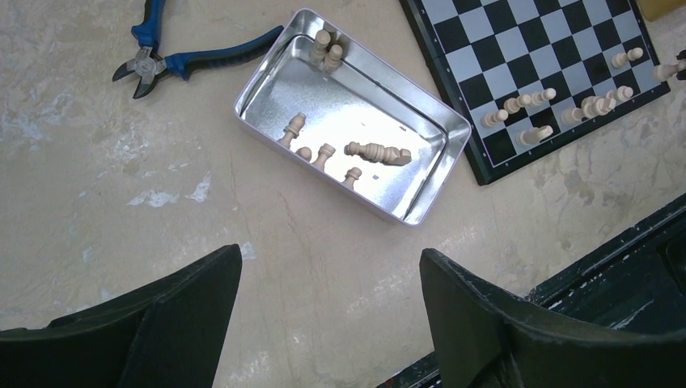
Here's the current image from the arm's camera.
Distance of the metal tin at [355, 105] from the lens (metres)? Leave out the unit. 0.35
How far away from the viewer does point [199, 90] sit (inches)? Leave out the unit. 13
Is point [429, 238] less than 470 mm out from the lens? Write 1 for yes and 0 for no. 1
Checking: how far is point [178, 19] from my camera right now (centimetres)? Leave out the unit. 32
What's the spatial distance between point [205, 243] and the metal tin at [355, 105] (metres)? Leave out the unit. 0.20
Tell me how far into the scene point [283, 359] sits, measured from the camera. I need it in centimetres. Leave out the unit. 33
